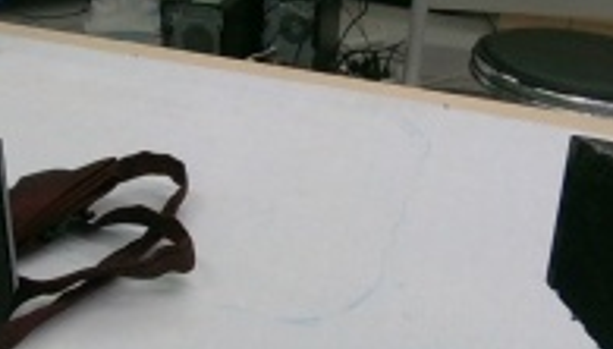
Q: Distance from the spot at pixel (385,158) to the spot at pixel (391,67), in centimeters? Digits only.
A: 186.7
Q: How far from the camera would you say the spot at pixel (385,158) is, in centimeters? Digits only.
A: 33.7
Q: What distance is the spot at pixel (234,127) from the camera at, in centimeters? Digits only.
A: 35.7
